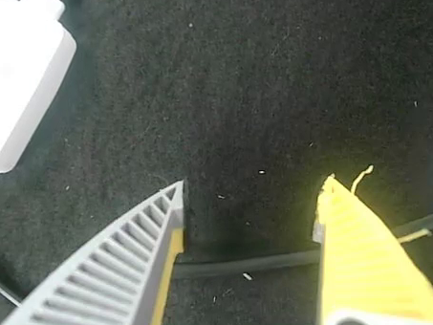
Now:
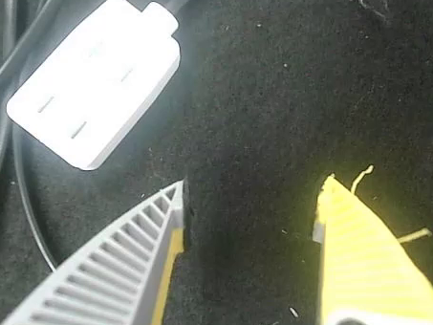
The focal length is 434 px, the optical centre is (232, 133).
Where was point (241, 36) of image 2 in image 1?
[138, 4]
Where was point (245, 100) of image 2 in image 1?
[155, 70]
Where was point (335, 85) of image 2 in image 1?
[247, 35]
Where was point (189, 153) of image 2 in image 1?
[107, 136]
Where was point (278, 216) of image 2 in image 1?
[211, 182]
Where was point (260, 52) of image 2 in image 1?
[161, 16]
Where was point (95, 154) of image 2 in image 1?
out of view
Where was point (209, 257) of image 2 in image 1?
hidden
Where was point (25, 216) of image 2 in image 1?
out of view
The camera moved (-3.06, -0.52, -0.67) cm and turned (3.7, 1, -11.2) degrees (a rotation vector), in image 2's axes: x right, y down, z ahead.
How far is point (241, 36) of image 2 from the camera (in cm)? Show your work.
Match in image 1: (138, 4)
Lens distortion: small
Corrected for the turn = (138, 4) rotated by (-3.7, -1, 11.2) degrees = (156, 17)
Disparity in x = 156 − 241 = -85 px
Pixels from centre = 156 − 232 = -76 px
Depth = (focal length × move right − pixels from centre × move ahead) ÷ disparity = (434 × (-3.06) − (-76) × (-0.67)) ÷ (-85) = (-1328.04 − 50.92) ÷ (-85) = -1378.96 ÷ (-85) = 16.2 cm
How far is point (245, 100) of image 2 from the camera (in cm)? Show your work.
Match in image 1: (155, 70)
Lens distortion: small
Corrected for the turn = (155, 70) rotated by (-3.7, -1, 11.2) degrees = (159, 84)
Disparity in x = 159 − 245 = -86 px
Pixels from centre = 159 − 232 = -73 px
Depth = (focal length × move right − pixels from centre × move ahead) ÷ disparity = (434 × (-3.06) − (-73) × (-0.67)) ÷ (-86) = (-1328.04 − 48.91) ÷ (-86) = -1376.95 ÷ (-86) = 16.0 cm
